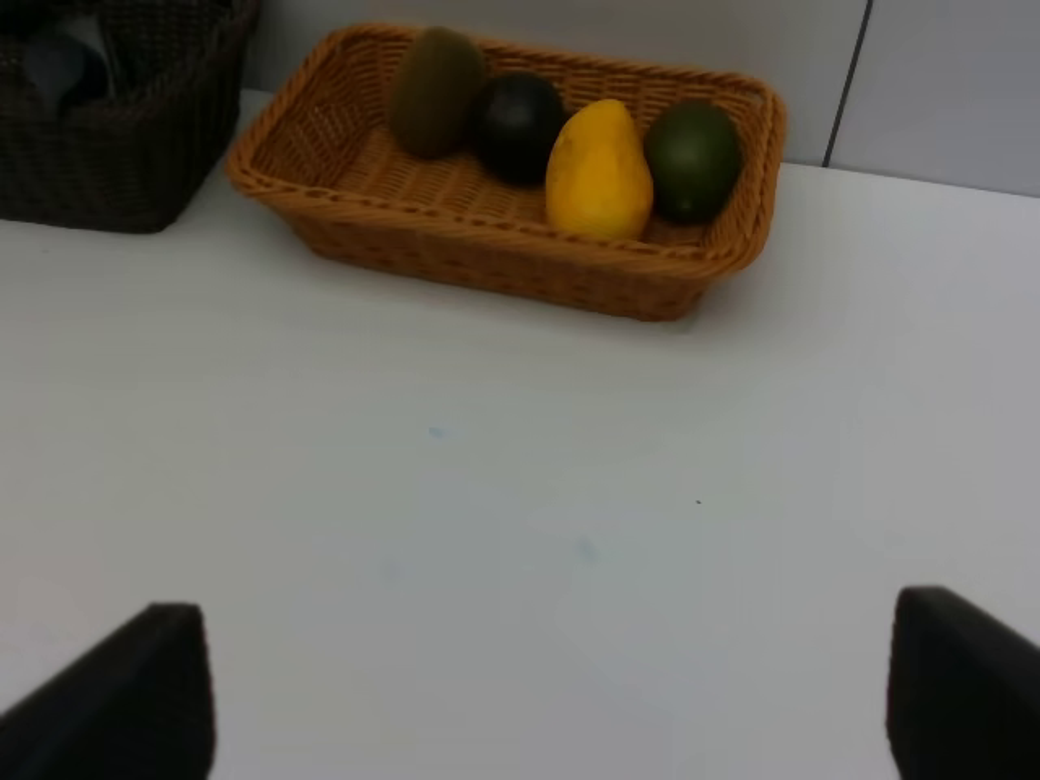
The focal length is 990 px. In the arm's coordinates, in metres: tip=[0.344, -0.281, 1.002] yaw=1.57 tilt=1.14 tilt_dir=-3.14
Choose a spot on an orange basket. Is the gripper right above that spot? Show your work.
Orange basket: pixel (486, 262)
Spot straight below the gripper: below the picture
Gap right in the picture: about -0.010 m
Gap up in the picture: about 0.370 m
Picture right, in the arm's axes = (cos(yaw), sin(yaw)) = (cos(1.57), sin(1.57)) = (0.001, 1.000)
Picture up, in the arm's axes = (-sin(yaw), cos(yaw)) = (-1.000, 0.001)
Move = gap right * picture right + gap up * picture up = -0.010 * (0.001, 1.000) + 0.370 * (-1.000, 0.001) = (-0.370, -0.010) m
Goal = tip + move = (0.344, -0.281) + (-0.370, -0.010) = (-0.026, -0.291) m
Length of the move = sqrt((-0.370)^2 + (-0.010)^2) = 0.370 m
Lined up (within 0.02 m)? 0.370 >= 0.02, so no
